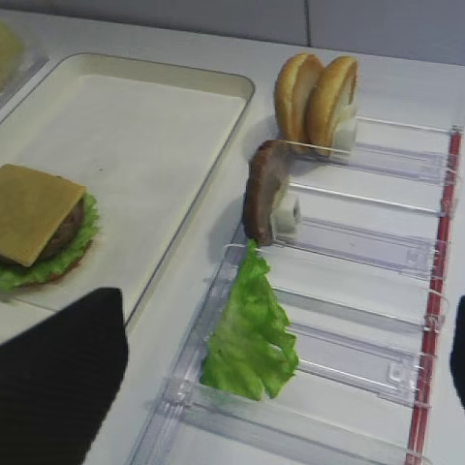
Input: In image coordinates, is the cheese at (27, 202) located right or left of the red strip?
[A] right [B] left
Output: [B] left
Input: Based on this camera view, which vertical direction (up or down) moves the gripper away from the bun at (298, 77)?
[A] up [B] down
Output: [B] down
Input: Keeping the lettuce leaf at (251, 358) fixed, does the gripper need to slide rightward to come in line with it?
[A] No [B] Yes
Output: [A] No
